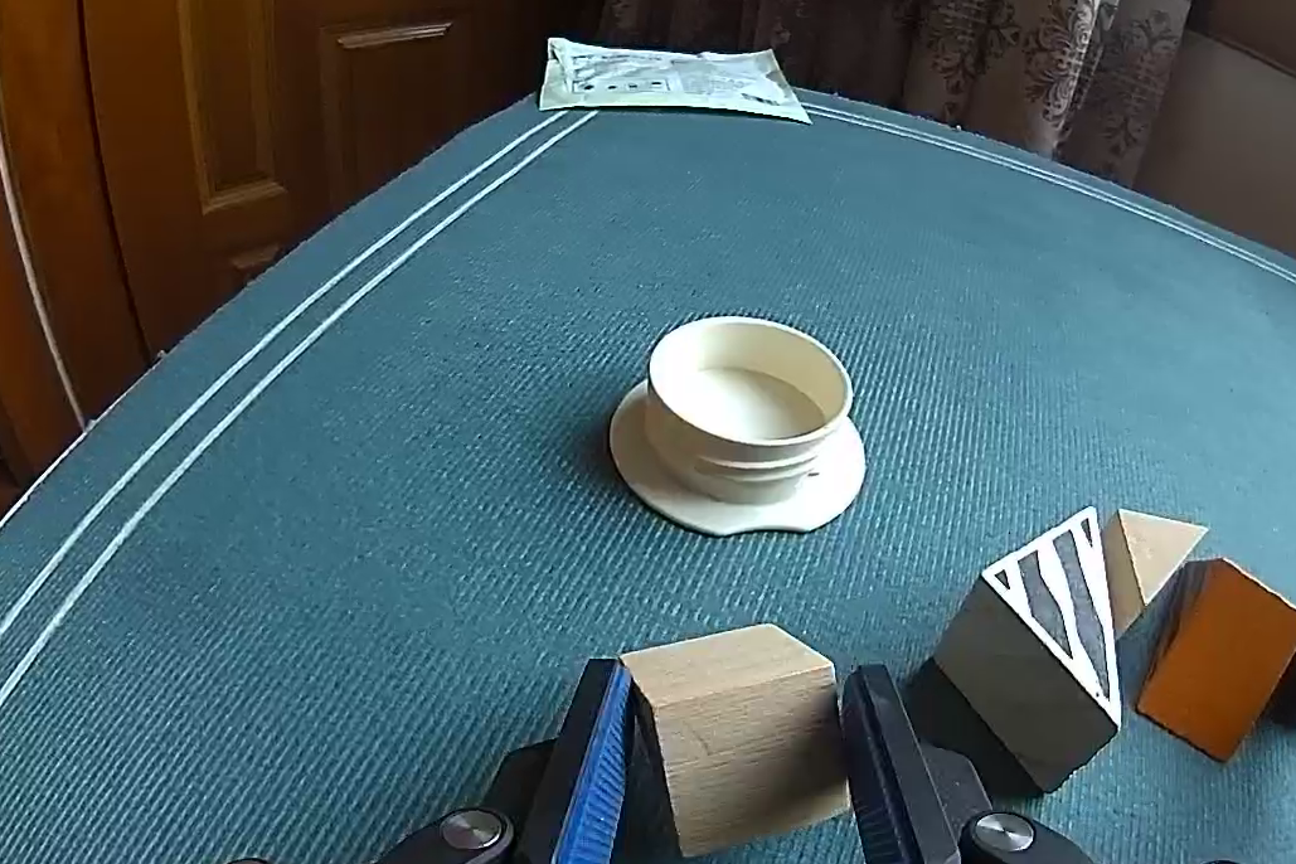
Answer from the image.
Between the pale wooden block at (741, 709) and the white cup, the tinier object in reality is the pale wooden block.
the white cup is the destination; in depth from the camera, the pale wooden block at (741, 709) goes farther
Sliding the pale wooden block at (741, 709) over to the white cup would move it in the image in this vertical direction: up.
